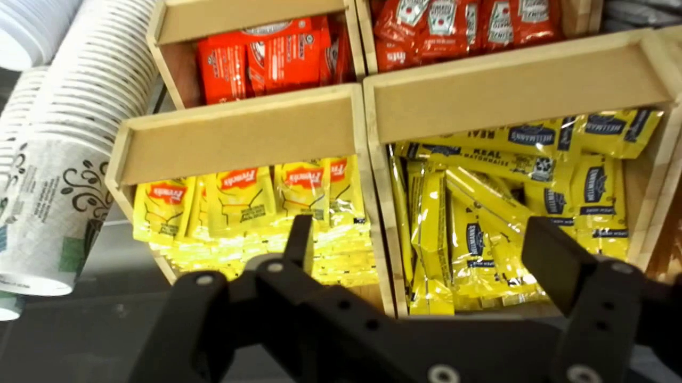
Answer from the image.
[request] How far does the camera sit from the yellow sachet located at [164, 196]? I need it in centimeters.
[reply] Roughly 25.2 centimeters.
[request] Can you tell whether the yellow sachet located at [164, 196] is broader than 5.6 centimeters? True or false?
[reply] false
